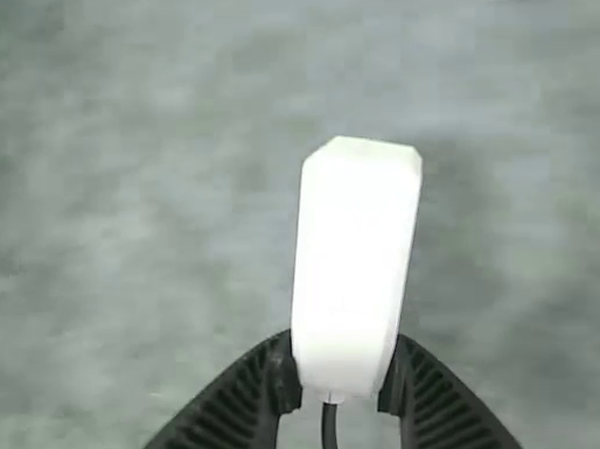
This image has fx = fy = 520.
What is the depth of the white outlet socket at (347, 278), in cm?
11.9
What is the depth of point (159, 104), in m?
0.14
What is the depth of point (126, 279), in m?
0.15
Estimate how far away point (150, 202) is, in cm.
14.6
